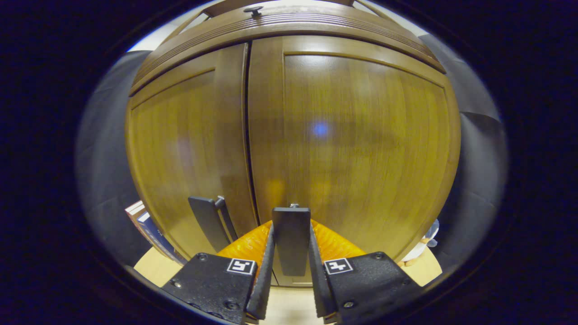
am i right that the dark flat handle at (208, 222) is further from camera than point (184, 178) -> no
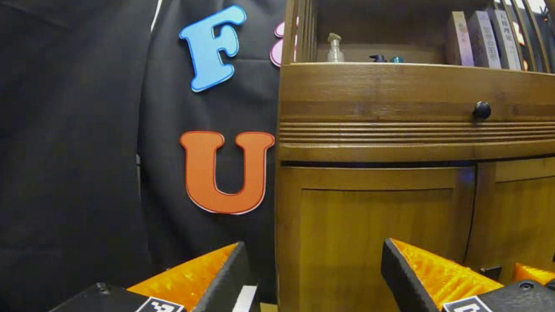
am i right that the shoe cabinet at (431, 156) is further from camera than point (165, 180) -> no
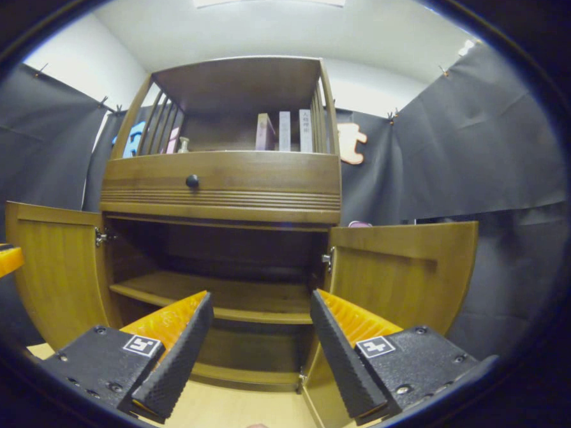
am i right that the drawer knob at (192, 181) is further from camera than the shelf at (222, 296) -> no
